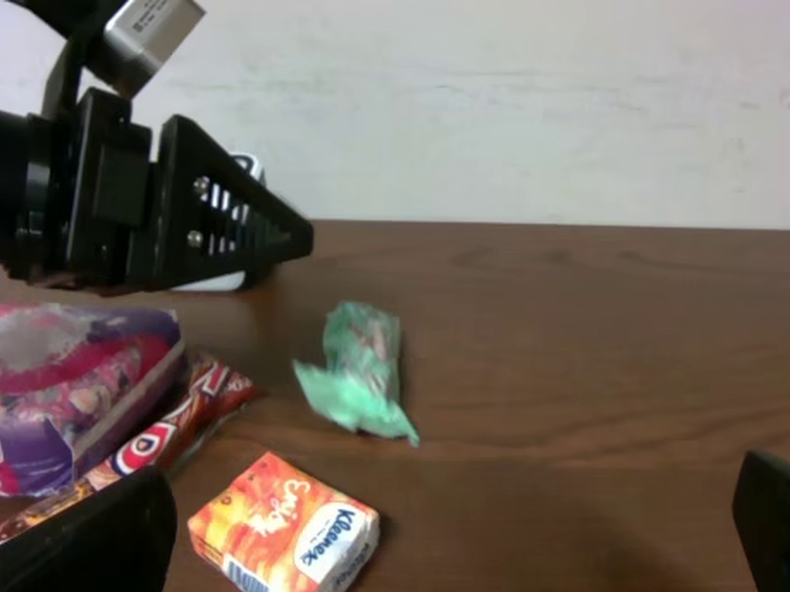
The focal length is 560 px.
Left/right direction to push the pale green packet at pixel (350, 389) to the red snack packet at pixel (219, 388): left.
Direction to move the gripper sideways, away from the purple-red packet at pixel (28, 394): right.
